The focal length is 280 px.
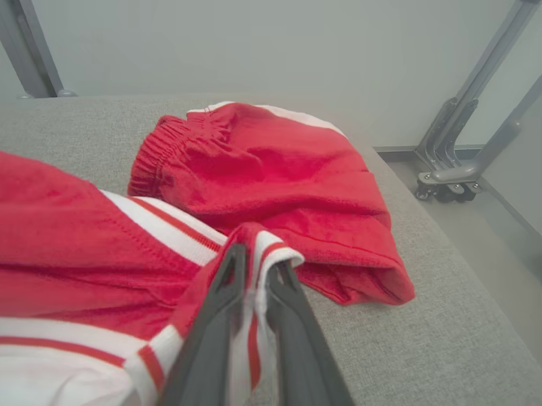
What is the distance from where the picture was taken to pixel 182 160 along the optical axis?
0.148 metres

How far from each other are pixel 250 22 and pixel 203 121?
1.472 feet

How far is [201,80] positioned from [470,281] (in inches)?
22.18

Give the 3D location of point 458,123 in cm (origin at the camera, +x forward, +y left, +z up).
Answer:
(80.5, -50.5, 21.6)

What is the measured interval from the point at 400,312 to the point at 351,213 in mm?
69

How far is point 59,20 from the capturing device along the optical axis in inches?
17.73

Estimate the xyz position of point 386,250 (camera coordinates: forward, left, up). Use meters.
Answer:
(0.152, -0.061, -0.025)

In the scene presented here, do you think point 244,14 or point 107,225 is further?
point 244,14

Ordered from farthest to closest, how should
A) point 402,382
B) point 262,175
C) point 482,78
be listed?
point 482,78 > point 262,175 > point 402,382

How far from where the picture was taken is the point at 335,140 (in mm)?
239

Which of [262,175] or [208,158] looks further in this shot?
[262,175]

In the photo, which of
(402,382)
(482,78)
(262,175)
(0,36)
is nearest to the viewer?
(402,382)

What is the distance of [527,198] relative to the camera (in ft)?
2.209

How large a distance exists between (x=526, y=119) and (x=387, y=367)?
0.772 meters

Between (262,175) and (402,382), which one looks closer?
(402,382)

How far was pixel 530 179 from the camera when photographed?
66.4cm

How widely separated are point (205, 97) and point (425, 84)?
0.610m

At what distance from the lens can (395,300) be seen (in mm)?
156

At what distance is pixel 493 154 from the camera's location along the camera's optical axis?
728 mm

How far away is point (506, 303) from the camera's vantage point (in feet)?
1.982

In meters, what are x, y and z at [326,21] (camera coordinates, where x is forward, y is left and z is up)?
(0.565, -0.104, 0.346)

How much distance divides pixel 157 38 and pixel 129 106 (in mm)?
294

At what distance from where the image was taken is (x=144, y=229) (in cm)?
10.8
